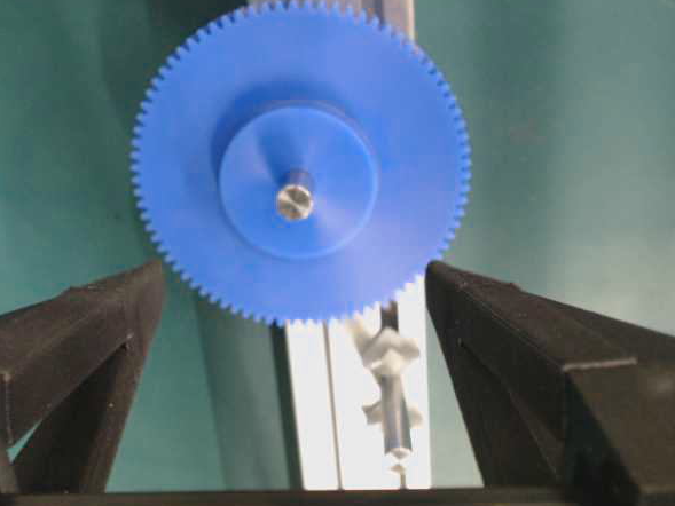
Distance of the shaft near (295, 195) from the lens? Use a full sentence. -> The image puts the shaft near (295, 195) at a depth of 23.1 cm.
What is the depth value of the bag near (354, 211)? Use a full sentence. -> No bag in view, so I can't say.
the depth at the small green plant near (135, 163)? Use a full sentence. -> This image doesn't seem to have a small green plant in it.
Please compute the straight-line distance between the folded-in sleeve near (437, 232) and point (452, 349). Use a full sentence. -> I can't answer that: there isn't a folded-in sleeve in the photo.
